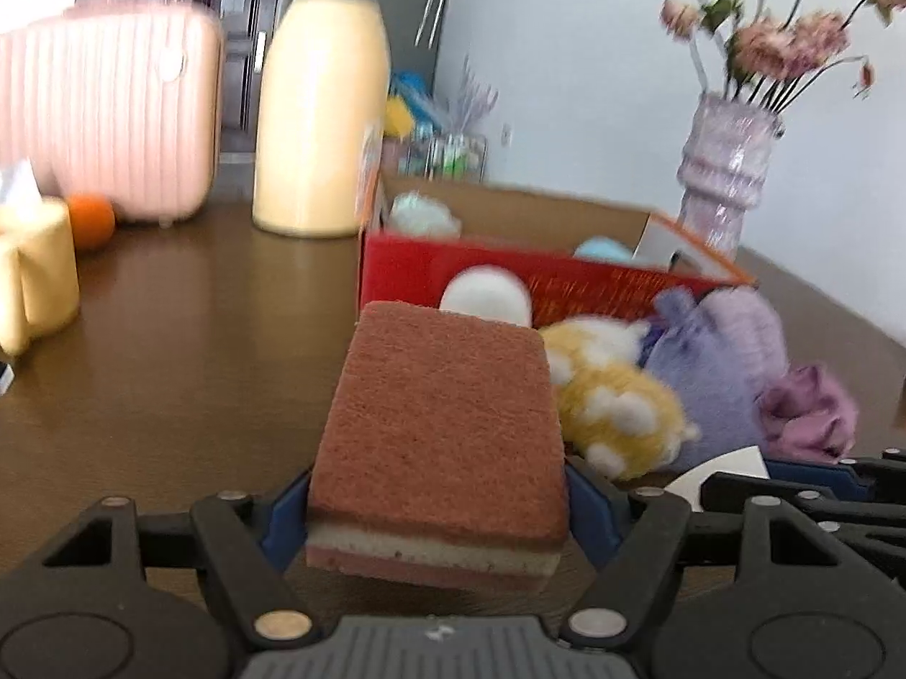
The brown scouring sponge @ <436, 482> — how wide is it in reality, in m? 0.06 meters
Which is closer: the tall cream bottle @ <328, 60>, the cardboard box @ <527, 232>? the tall cream bottle
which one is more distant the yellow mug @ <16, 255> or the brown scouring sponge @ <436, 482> the yellow mug
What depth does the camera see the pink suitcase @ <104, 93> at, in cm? 42 centimeters
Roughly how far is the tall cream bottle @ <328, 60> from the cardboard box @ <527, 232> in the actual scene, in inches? 11 inches
